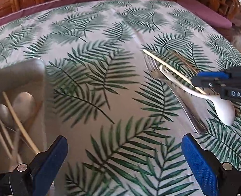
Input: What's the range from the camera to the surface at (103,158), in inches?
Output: 6.9 inches
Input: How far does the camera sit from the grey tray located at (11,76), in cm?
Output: 20.2 centimeters
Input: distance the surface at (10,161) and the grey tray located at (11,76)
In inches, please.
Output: 5.5 inches
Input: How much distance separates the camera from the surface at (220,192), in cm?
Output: 4.9 centimeters
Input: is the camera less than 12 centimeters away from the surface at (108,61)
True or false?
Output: false
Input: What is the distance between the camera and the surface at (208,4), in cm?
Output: 103.5 centimeters
